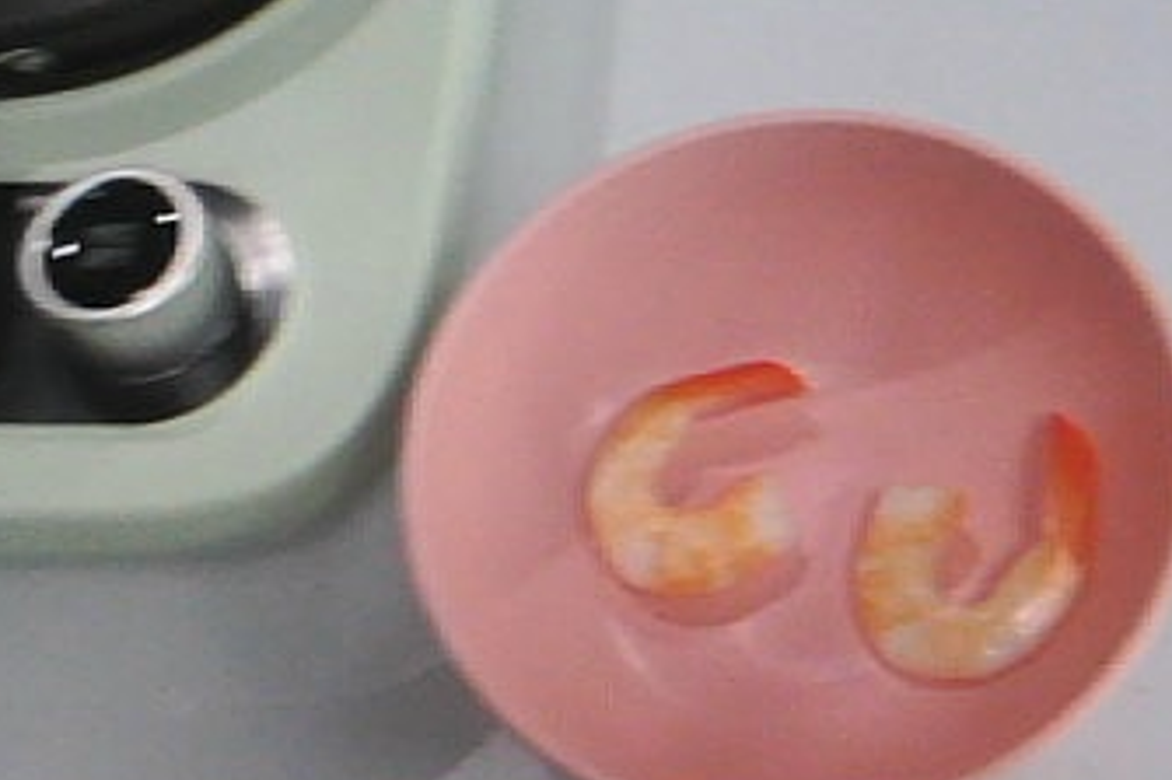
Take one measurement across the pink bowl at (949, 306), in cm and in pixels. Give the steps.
Physical size ≈ 12.7 cm
Edges: (542, 214), (1055, 726)
Apparent size = √((1055 − 542)² + (726 − 214)²) = 725 px
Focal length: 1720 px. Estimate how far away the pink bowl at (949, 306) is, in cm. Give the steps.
Depth = focal length × physical size / apparent size = 1720 × 12.7 / 725 = 30.1 cm
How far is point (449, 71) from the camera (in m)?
0.334
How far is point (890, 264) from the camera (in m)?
0.326
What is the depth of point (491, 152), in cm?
39.1
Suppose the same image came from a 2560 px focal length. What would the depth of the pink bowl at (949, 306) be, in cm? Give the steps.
Depth = focal length × physical size / apparent size = 2560 × 12.7 / 725 = 44.8 cm
